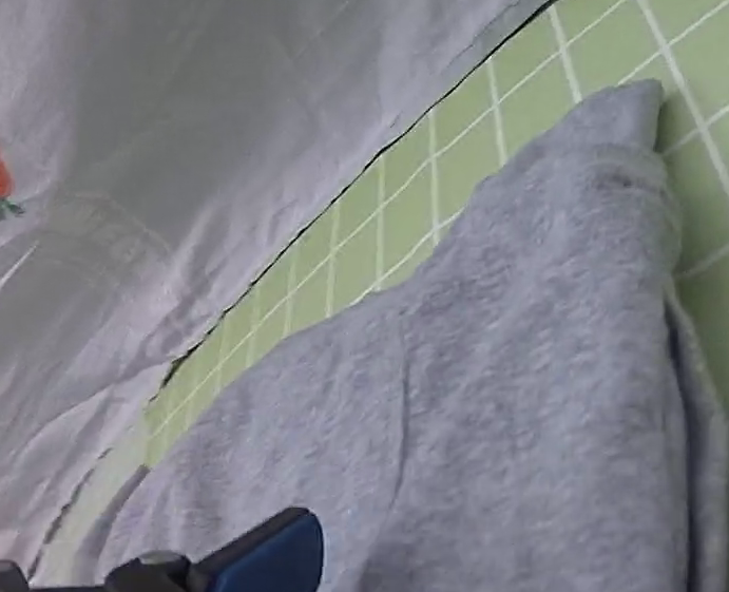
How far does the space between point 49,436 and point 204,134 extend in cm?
36.3

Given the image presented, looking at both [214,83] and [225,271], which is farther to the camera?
[225,271]

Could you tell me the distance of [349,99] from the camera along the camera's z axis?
40.3 cm

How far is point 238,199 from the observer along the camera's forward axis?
1.524 feet

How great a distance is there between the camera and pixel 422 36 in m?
0.366

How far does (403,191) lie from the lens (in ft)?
1.168

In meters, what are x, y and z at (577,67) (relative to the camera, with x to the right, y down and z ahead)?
(0.078, -0.088, 0.282)

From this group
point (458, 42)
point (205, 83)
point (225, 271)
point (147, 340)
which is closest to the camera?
point (458, 42)

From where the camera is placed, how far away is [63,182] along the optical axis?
455 millimetres

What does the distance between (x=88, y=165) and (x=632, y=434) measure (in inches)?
15.67

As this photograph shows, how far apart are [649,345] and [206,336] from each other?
1.337 ft

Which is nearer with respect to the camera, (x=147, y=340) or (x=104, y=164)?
(x=104, y=164)

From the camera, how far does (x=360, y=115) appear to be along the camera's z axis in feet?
1.331

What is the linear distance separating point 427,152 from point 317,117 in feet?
0.290

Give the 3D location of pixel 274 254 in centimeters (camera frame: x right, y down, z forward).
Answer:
(-5.3, -2.4, 45.9)

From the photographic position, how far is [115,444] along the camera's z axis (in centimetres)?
59.9

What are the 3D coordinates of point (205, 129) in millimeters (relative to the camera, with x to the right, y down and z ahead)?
(-91, -91, 426)

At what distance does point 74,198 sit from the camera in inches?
18.43

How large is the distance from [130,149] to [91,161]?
0.028 meters

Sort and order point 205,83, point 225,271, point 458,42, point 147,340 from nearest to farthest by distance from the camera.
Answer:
point 458,42
point 205,83
point 225,271
point 147,340

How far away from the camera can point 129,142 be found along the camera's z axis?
0.433 metres

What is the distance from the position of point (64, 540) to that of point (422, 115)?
502mm

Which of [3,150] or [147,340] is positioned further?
[147,340]
